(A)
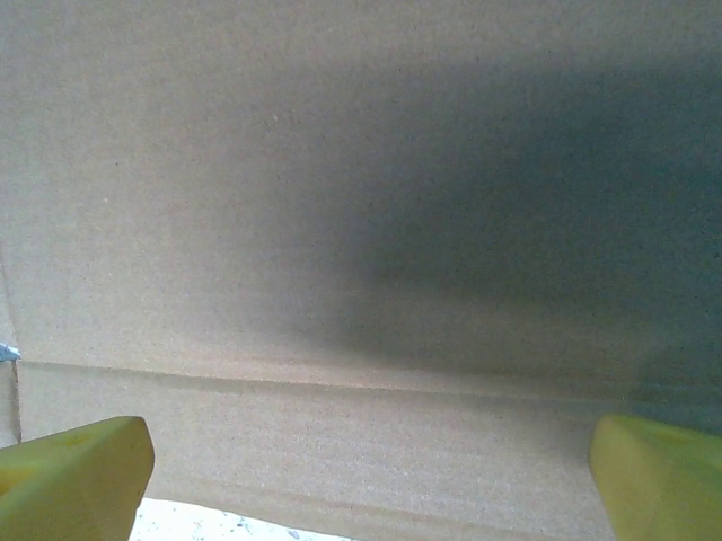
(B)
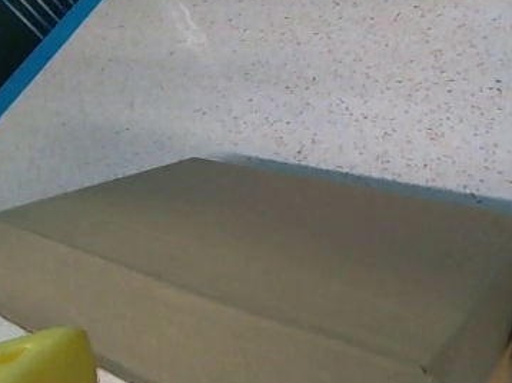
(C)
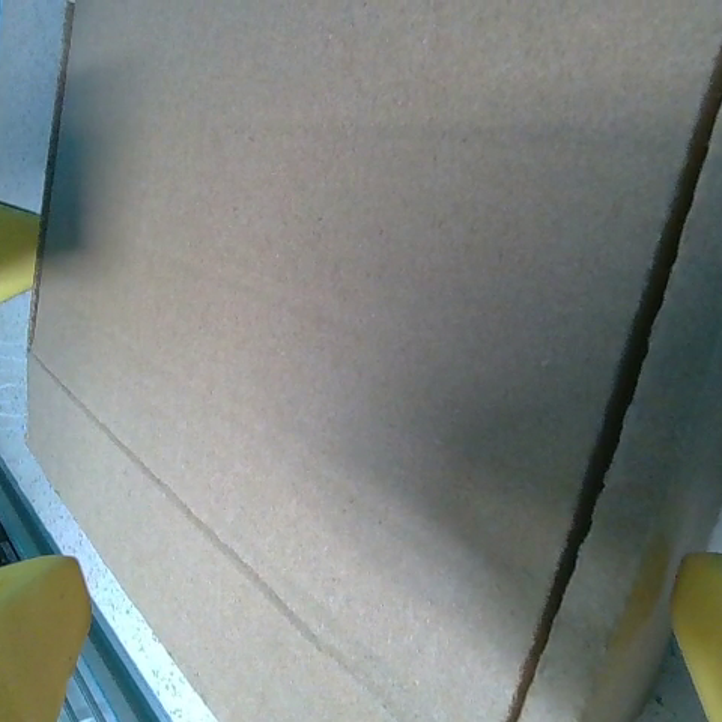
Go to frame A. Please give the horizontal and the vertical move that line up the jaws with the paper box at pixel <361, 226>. 0.2cm to the left, then 3.0cm up.
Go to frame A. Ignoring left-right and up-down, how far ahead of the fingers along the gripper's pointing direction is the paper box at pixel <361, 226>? 4.7cm.
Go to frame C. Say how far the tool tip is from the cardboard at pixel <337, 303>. 5.8cm.
